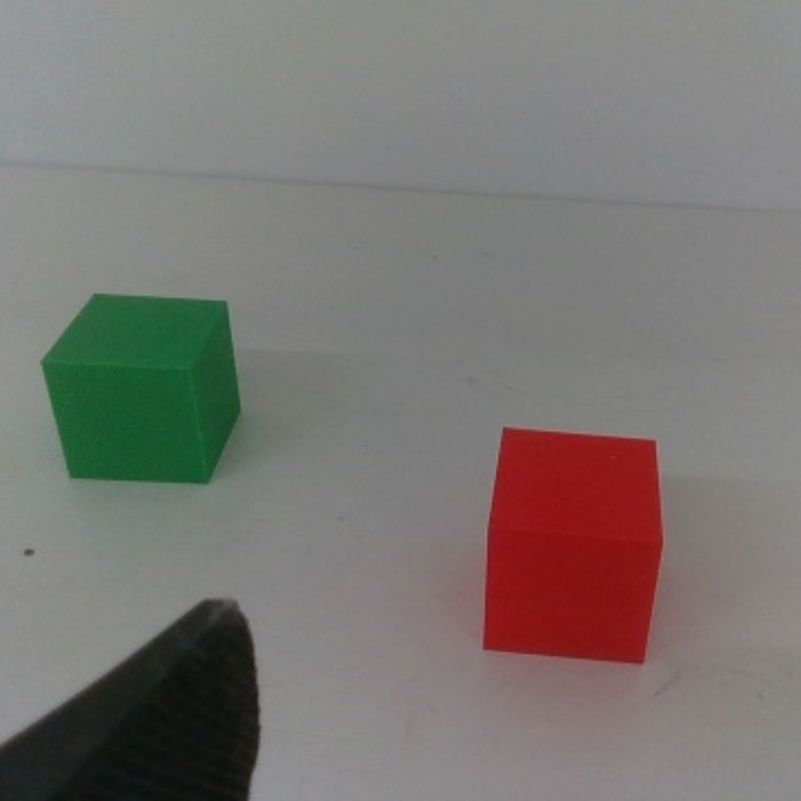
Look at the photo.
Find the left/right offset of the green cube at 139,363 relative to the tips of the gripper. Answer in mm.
Estimate: 135 mm left.
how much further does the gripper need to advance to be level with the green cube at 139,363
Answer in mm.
Approximately 228 mm.
